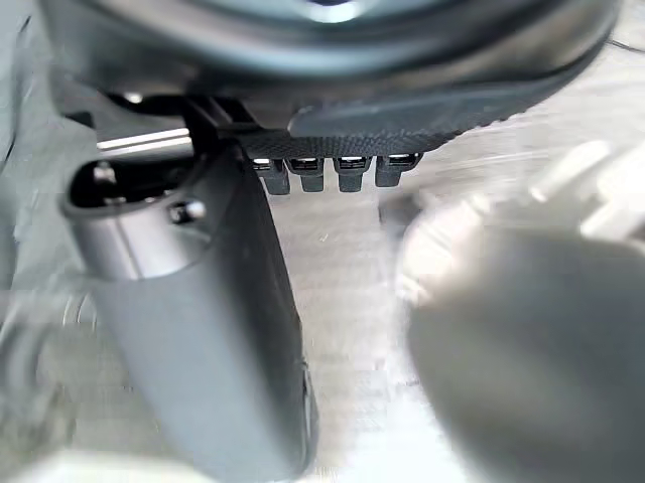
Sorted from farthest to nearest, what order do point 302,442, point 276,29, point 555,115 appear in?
point 555,115, point 302,442, point 276,29

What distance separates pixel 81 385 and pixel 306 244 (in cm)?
60.4

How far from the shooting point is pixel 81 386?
0.68m

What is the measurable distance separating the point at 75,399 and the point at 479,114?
0.94 metres

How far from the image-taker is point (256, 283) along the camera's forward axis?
6.1cm

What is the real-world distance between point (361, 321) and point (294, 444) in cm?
53.2

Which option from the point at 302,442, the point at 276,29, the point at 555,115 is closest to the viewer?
the point at 276,29

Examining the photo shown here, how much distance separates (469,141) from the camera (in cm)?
54.6

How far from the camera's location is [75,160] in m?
0.67

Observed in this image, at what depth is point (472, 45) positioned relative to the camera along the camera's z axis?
1.82 inches

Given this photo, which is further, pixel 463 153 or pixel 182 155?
pixel 463 153

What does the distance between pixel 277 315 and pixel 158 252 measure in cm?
3.0

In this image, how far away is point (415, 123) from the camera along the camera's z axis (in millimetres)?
65

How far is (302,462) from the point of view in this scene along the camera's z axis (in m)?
0.08

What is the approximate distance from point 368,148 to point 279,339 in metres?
0.06

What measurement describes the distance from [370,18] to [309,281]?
0.57m

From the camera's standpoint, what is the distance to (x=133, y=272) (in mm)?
47

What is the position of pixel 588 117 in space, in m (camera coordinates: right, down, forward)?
(0.451, -0.224, 0.525)

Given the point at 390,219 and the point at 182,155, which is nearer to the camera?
the point at 182,155

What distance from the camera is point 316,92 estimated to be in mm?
52

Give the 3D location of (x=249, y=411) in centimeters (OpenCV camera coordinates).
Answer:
(-1.6, 3.3, 6.1)

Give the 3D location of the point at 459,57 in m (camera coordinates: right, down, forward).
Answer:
(0.020, -0.029, 0.047)

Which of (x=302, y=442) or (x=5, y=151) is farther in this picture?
(x=5, y=151)
